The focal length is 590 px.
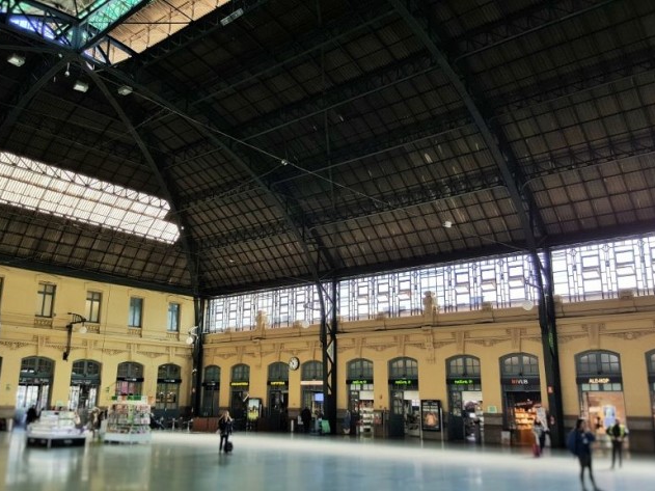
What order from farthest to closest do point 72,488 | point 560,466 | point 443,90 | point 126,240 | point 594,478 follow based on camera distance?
1. point 126,240
2. point 443,90
3. point 560,466
4. point 594,478
5. point 72,488

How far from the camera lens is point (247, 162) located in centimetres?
3230

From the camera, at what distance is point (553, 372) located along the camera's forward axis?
3013 centimetres

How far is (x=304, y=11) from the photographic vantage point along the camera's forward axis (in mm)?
23484

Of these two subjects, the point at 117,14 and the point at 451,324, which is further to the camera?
the point at 451,324

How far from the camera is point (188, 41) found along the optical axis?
23519 millimetres

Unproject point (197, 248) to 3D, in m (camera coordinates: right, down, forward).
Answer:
(-9.66, 0.23, 43.58)

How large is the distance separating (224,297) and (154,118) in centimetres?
1951

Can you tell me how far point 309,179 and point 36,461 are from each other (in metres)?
20.9

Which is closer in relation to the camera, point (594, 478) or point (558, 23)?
point (594, 478)

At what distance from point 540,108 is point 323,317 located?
19.5 metres

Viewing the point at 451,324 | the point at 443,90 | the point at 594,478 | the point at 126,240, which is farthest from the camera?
the point at 126,240

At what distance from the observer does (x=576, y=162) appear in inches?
1082

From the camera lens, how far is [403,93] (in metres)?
27.1

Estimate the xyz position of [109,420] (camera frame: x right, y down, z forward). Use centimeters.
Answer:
(-981, 789, 2624)

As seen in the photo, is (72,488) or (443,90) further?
(443,90)

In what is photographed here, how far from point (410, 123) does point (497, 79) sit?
474 centimetres

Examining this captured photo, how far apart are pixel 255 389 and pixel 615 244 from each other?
84.2 feet

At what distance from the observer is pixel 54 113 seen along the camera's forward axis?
101ft

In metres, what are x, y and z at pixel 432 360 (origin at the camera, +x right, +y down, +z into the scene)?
(6.16, 6.78, 34.86)

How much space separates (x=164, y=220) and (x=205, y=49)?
1750 cm

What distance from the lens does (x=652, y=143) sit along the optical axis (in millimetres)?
25887

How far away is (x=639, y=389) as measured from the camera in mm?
28456
